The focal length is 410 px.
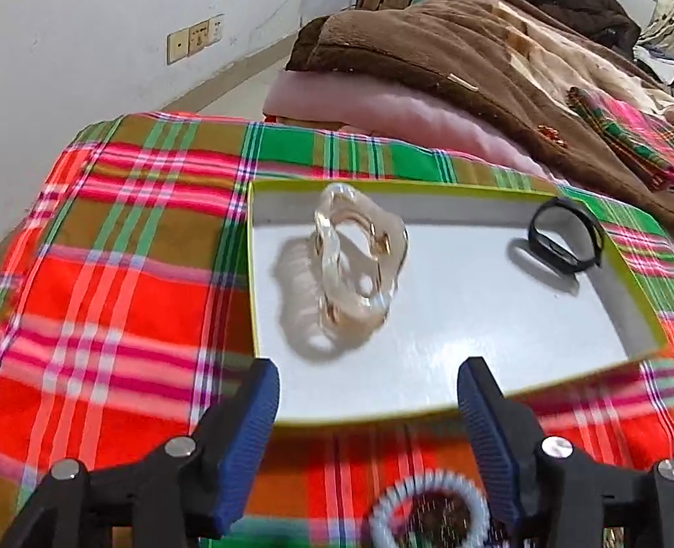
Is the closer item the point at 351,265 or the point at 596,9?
the point at 351,265

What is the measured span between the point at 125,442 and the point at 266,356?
86 millimetres

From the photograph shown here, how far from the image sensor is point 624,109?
70.6 cm

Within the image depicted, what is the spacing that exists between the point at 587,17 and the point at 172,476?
2.466 meters

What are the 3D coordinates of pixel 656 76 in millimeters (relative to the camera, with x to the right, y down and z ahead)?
(1829, -1136, 1625)

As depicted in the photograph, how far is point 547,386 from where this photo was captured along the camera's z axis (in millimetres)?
188

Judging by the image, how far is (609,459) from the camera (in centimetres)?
19.6

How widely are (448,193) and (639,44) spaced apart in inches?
101.11

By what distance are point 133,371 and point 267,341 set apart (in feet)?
0.239

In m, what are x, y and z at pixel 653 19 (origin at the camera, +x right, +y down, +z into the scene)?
(1.892, -1.540, 1.562)

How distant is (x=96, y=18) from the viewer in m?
0.658

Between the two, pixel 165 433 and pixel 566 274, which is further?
pixel 566 274

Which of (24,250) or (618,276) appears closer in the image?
(24,250)

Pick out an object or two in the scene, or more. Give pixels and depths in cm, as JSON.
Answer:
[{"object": "plaid cloth", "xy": [118, 268], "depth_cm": 21.9}]

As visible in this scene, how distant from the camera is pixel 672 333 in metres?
0.275

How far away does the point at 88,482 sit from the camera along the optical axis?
0.219 feet

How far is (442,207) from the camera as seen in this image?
0.951 feet

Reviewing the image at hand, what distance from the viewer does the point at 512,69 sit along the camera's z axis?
579mm
